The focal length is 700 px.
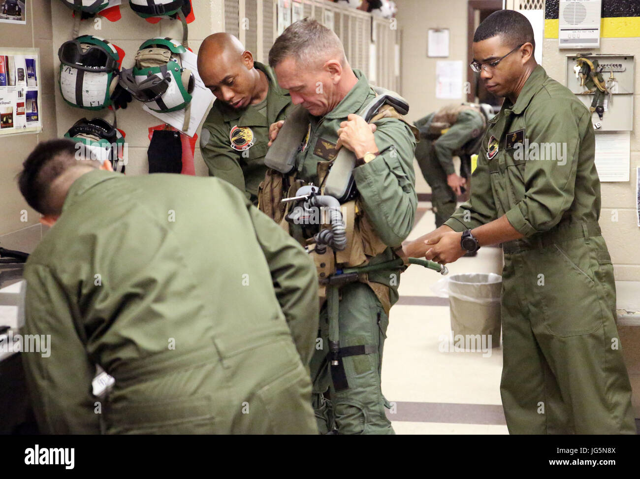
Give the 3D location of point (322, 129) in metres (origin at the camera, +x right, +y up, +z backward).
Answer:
(0.01, 0.36, -2.28)

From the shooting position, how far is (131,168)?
3.47 metres

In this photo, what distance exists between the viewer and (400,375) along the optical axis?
13.0 ft

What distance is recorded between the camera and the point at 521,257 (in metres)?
2.63

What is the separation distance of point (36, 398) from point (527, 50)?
1990 millimetres

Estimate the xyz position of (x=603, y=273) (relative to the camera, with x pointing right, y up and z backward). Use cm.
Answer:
(102, -12, -253)

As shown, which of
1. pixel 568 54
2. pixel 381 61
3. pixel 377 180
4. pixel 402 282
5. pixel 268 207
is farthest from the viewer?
pixel 381 61

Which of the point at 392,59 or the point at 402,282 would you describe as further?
the point at 392,59

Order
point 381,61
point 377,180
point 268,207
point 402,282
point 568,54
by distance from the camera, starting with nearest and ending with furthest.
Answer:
1. point 377,180
2. point 268,207
3. point 568,54
4. point 402,282
5. point 381,61

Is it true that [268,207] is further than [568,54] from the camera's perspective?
No

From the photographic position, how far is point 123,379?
139 centimetres

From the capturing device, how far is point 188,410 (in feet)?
4.49

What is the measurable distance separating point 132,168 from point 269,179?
1.30 meters

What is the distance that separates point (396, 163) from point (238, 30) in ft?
6.10

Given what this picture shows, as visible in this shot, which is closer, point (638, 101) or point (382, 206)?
point (382, 206)

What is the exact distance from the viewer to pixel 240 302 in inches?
57.6

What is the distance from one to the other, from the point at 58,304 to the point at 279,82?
3.74 feet

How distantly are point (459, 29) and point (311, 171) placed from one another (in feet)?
27.0

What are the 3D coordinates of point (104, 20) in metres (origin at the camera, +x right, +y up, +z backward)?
(-1.03, 1.04, -3.33)

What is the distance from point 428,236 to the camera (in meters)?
2.72

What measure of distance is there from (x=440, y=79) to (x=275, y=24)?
5.99 m

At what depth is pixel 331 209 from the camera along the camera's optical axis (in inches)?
80.6

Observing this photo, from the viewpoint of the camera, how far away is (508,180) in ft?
8.49
